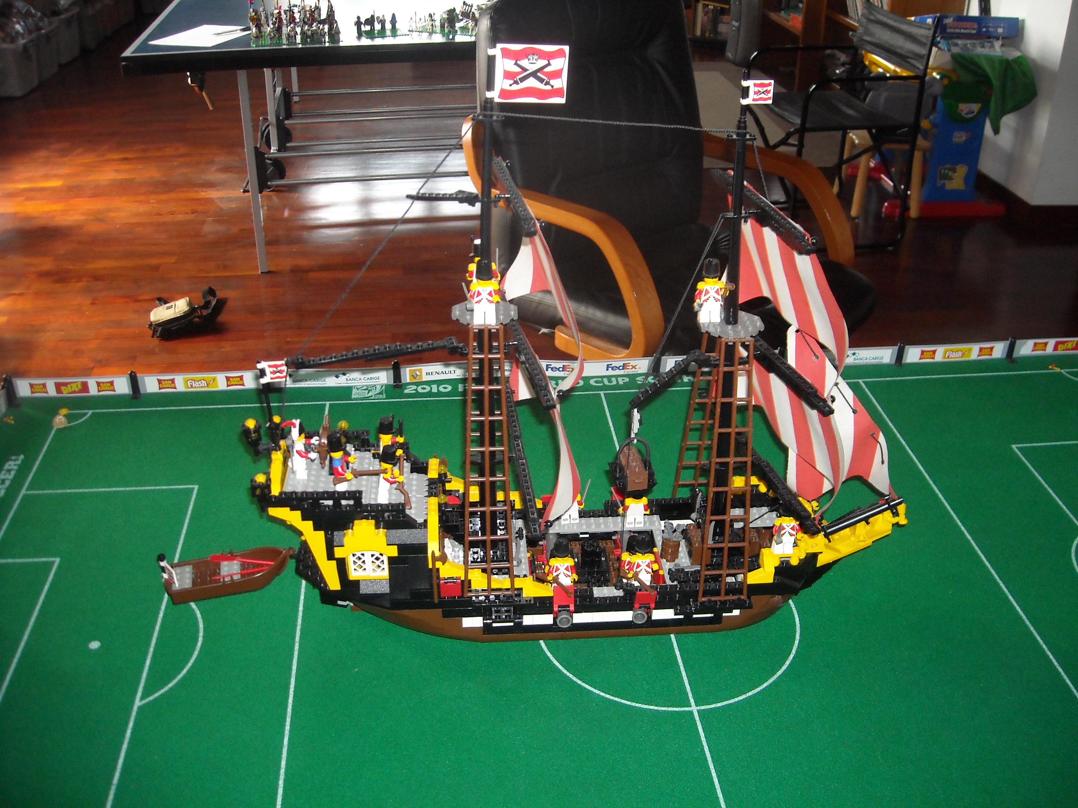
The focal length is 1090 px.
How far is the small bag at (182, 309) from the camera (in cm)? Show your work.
Opposite edges: (150, 318), (218, 304)
Real size ≈ 19.7 cm
Size in pixels = √((218 - 150)² + (318 - 304)²) = 69 px
Distance from the camera = focal length × real size / size in pixels = 1090 × 19.7 / 69 = 311.2 cm
